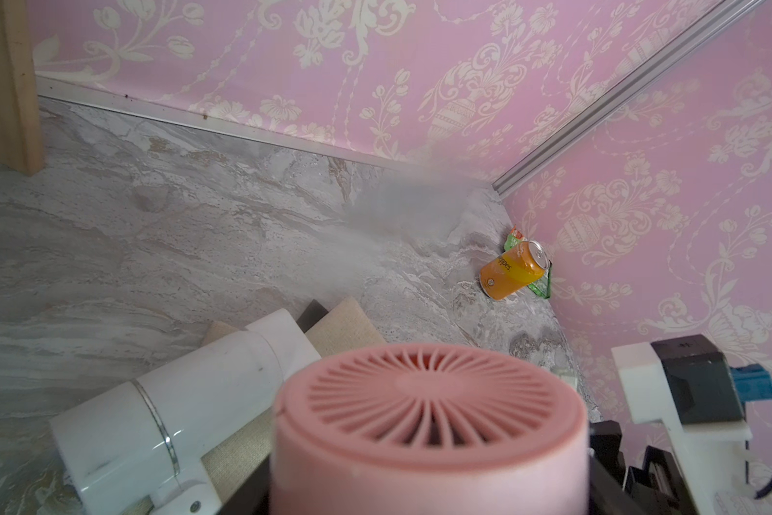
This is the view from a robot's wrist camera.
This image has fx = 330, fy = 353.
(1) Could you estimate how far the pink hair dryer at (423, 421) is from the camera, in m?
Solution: 0.068 meters.
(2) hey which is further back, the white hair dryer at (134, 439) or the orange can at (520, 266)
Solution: The orange can.
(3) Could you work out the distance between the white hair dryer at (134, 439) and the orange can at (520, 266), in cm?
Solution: 48.6 centimeters.
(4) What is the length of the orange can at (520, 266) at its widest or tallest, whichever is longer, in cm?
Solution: 12.0 centimeters.
